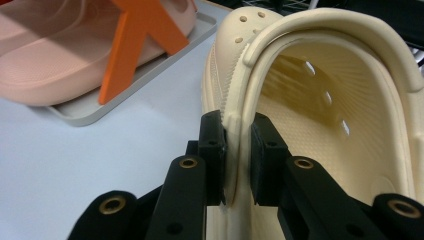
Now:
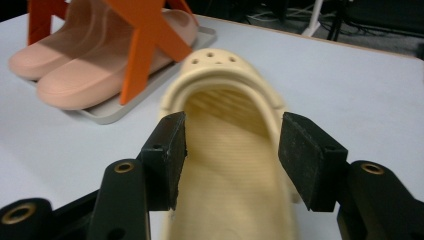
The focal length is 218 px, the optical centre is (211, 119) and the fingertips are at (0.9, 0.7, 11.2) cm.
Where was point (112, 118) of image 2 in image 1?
[88, 119]
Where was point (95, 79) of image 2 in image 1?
[68, 70]
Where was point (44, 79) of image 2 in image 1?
[1, 62]
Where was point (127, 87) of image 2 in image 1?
[108, 82]
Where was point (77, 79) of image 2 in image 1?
[45, 67]
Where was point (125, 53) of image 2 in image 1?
[108, 38]
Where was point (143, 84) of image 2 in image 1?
[129, 79]
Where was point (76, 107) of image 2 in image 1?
[42, 103]
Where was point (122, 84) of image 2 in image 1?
[102, 78]
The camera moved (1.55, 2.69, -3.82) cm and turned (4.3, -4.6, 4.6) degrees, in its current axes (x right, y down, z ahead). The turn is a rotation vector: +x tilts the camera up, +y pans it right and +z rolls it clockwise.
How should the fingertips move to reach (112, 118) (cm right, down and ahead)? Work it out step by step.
Match in image 1: (88, 119)
Lens distortion: small
Corrected for the turn = (88, 119) rotated by (-4.3, 4.6, -4.6) degrees = (111, 144)
Disparity in y = 144 - 118 = 26 px
Pixels from centre = 144 - 119 = 25 px
Depth = (focal length * move down - pixels from centre * move ahead) / disparity = (218 * 2.69 - 25 * (-3.82)) / 26 = (586.42 - (-95.5)) / 26 = 681.92 / 26 = 26.2 cm
Right of the camera = (x - centre x) * depth / focal length = (112 - 211) * 26.2 / 218 = -11.9 cm
Down from the camera = (y - centre y) * depth / focal length = (118 - 119) * 26.2 / 218 = -0.1 cm
Offset = (right, down, depth) - fingertips = (-11.9, -0.1, 26.2) - (0.9, 0.7, 11.2) = (-12.8, -0.8, 15.0) cm
If I closed now, would that point be between the fingertips? no
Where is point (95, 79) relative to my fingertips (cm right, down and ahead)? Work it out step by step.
Match in image 1: (68, 70)
Lens distortion: small
Corrected for the turn = (68, 70) rotated by (-4.3, 4.6, -4.6) degrees = (91, 99)
Disparity in y = 99 - 79 = 20 px
Pixels from centre = 99 - 119 = -20 px
Depth = (focal length * move down - pixels from centre * move ahead) / disparity = (218 * 2.69 - (-20) * (-3.82)) / 20 = (586.42 - 76.4) / 20 = 510.02 / 20 = 25.5 cm
Right of the camera = (x - centre x) * depth / focal length = (95 - 211) * 25.5 / 218 = -13.6 cm
Down from the camera = (y - centre y) * depth / focal length = (79 - 119) * 25.5 / 218 = -4.7 cm
Offset = (right, down, depth) - fingertips = (-13.6, -4.7, 25.5) - (0.9, 0.7, 11.2) = (-14.5, -5.4, 14.3) cm
If I closed now, would that point be between the fingertips? no
